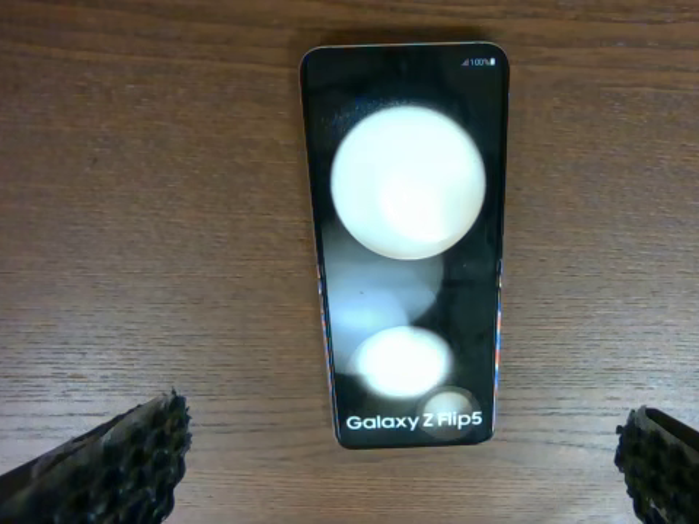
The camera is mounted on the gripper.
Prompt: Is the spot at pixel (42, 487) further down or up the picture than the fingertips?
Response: Down.

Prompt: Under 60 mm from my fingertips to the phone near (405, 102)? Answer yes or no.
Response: No.

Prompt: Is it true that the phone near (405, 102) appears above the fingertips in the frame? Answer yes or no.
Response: Yes.

